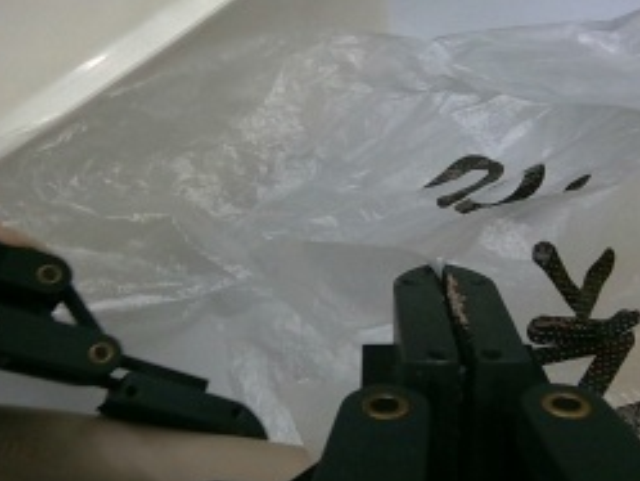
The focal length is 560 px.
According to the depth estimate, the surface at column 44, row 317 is 13.8 cm from the camera.
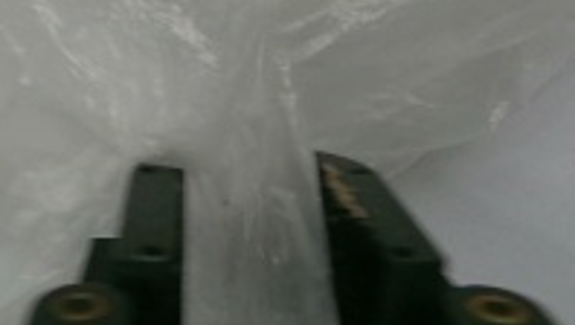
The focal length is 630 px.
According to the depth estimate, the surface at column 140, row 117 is 10.1 cm from the camera.
